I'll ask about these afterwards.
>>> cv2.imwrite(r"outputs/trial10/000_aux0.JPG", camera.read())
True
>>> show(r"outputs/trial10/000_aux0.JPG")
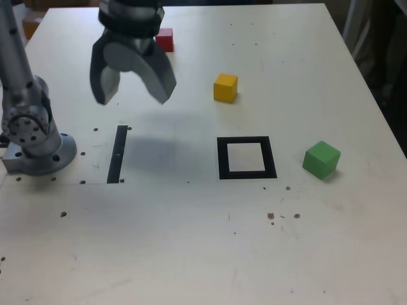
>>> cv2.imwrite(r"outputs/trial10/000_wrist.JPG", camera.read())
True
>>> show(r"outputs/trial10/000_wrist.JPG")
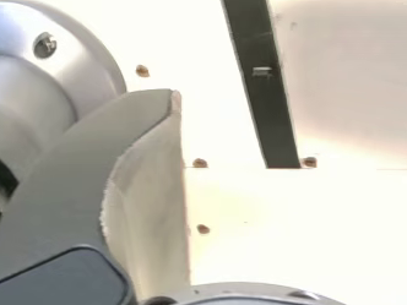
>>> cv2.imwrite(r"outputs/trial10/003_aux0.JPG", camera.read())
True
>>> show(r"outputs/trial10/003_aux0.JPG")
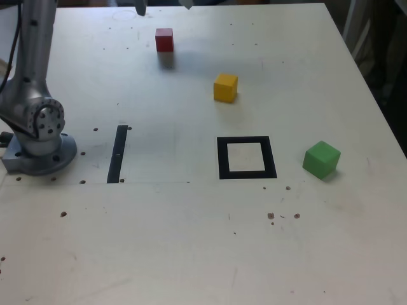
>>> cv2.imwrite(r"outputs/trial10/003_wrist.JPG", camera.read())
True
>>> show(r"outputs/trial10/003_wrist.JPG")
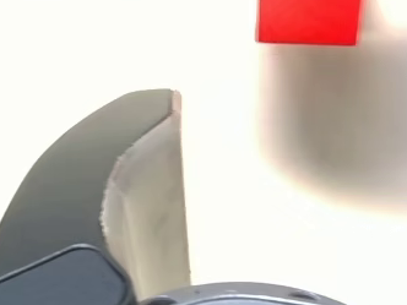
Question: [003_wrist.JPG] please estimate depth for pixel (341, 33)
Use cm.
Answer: Approx. 19.2 centimetres

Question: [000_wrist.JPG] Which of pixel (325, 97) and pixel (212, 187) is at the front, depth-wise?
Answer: Pixel (325, 97)

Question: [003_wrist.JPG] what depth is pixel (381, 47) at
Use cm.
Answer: Approx. 23.0 centimetres

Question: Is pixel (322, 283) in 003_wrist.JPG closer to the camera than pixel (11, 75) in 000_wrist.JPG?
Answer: No

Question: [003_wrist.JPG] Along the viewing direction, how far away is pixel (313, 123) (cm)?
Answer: Approx. 25.8 centimetres

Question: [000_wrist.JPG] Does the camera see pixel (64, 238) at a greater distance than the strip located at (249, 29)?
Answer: No

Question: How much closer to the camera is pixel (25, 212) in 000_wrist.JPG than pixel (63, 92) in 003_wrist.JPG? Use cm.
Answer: 20.5 centimetres

